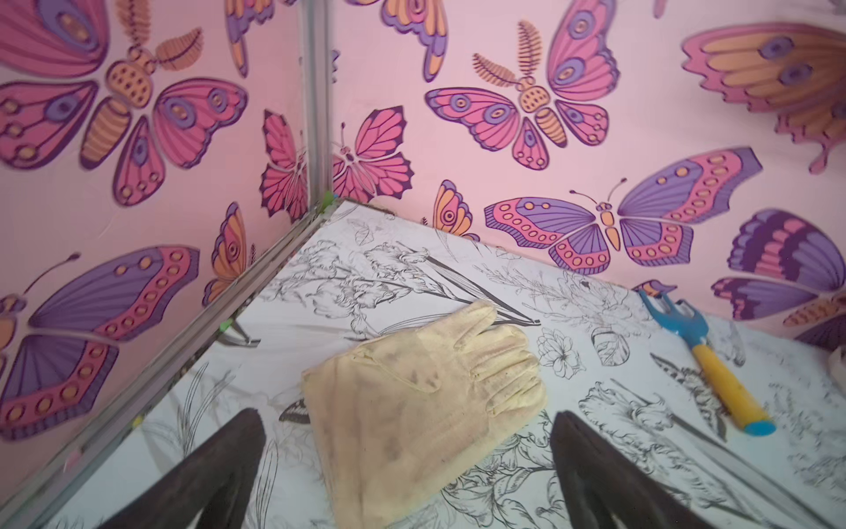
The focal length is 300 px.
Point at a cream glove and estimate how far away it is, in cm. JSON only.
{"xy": [418, 401], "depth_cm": 27.6}
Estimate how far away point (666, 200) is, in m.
0.417
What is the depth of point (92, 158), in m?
0.219
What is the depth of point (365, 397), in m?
0.269
